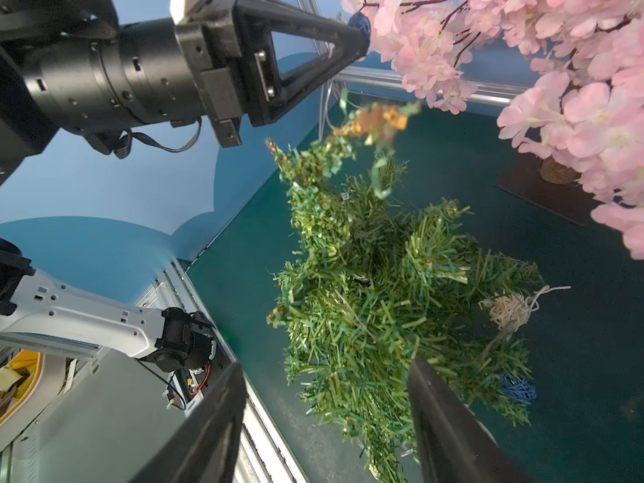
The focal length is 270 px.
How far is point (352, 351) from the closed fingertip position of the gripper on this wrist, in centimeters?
9.0

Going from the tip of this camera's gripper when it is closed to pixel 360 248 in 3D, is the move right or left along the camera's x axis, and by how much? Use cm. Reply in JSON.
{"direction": "right", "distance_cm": 2.2}

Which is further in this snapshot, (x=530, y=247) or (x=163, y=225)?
(x=163, y=225)

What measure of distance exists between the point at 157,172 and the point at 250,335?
444mm

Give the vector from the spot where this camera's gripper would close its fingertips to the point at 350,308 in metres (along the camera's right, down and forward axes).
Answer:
(0.014, -0.006, 0.080)

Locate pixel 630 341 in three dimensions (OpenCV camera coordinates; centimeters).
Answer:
(39.3, 11.9, 35.2)

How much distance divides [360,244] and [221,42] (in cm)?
13.6

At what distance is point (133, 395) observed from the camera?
2.059 ft

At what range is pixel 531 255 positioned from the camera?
442mm

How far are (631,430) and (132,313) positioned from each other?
696 mm

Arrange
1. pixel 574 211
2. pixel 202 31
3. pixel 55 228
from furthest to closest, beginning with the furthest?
1. pixel 55 228
2. pixel 574 211
3. pixel 202 31

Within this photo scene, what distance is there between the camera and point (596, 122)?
181 mm

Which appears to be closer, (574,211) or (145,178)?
(574,211)

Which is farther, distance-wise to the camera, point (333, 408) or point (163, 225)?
point (163, 225)

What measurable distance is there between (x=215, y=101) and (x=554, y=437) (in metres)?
0.49

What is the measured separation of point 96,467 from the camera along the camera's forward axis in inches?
22.50

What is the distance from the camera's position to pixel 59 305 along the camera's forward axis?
0.38m

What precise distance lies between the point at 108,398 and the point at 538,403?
2.785 feet

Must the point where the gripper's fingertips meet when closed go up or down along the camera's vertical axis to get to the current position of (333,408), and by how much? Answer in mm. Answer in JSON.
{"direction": "down", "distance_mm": 70}

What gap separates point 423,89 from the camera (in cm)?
39.4

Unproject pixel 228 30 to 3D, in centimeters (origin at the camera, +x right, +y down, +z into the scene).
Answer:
(-4.7, -9.9, 13.1)

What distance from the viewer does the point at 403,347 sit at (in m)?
0.17

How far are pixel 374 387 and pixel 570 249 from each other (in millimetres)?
430

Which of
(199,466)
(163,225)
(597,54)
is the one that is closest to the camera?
(199,466)

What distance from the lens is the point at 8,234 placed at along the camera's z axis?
0.54 m

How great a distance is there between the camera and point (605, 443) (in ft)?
1.06

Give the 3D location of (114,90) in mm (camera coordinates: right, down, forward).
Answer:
(-123, -83, 155)
